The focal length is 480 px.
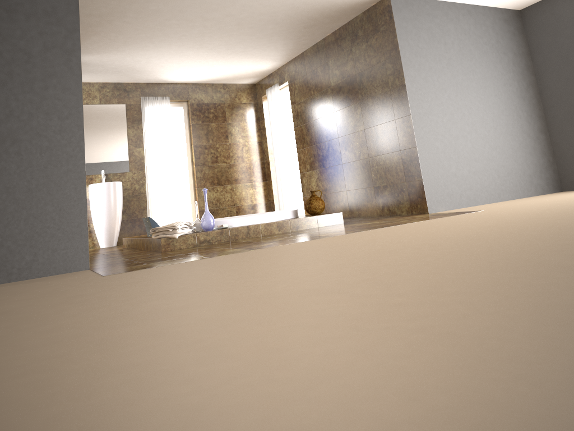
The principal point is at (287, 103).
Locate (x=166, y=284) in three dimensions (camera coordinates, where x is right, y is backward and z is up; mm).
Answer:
(-549, -2203, -819)

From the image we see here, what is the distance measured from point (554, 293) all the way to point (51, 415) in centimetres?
109

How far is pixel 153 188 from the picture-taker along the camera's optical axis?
297 inches

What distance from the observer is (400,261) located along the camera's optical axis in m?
1.99

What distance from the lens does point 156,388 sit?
2.79 feet

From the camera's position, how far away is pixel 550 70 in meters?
6.36

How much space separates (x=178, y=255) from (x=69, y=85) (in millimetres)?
1573

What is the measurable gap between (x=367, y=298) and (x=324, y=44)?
5.66 m

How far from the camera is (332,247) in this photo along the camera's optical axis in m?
2.92

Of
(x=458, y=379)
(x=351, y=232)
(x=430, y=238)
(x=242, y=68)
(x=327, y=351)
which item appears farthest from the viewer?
(x=242, y=68)

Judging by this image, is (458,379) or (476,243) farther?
(476,243)

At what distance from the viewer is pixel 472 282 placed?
141 centimetres

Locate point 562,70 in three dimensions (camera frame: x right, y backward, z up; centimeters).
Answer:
(353, -621, 43)

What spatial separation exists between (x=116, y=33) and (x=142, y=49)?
25.1 inches

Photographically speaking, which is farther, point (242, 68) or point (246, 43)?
point (242, 68)

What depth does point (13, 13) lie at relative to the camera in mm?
3689

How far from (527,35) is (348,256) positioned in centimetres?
547

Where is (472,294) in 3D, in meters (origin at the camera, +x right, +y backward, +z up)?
(0.48, -1.25, -0.49)

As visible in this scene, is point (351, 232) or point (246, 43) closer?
point (351, 232)

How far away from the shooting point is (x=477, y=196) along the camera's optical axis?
5.51 metres

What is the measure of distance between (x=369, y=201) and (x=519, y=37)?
3.05 m

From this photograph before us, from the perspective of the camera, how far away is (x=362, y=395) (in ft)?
2.33

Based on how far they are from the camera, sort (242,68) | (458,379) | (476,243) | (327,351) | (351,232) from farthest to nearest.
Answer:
1. (242,68)
2. (351,232)
3. (476,243)
4. (327,351)
5. (458,379)
